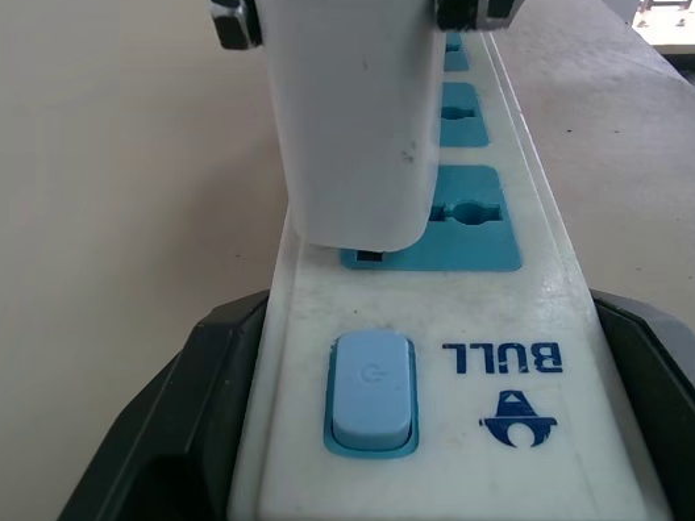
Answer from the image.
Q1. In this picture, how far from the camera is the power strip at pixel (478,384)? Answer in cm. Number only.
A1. 7.7

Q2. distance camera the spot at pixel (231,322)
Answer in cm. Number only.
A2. 8.4

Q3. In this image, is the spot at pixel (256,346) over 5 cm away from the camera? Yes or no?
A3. Yes

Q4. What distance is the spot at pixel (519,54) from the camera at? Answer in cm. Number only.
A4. 23.4

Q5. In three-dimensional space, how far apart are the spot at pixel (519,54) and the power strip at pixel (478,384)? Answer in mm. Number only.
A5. 203

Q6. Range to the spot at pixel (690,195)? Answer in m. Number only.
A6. 0.159

